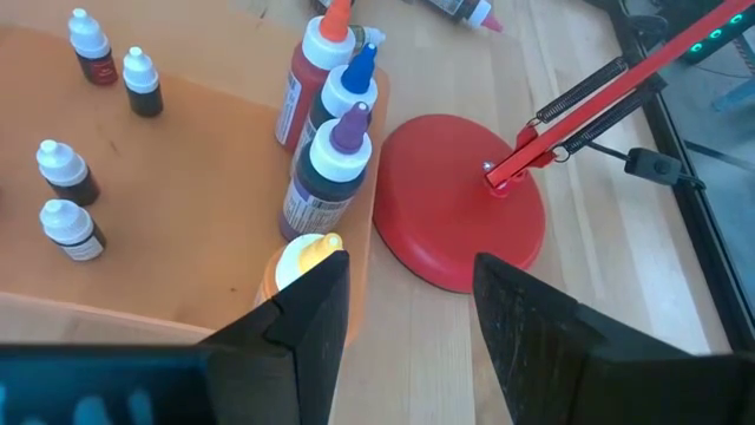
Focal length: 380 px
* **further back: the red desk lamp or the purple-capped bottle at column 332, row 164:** the red desk lamp
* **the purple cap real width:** 1.3 cm
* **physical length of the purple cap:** 2.3 cm
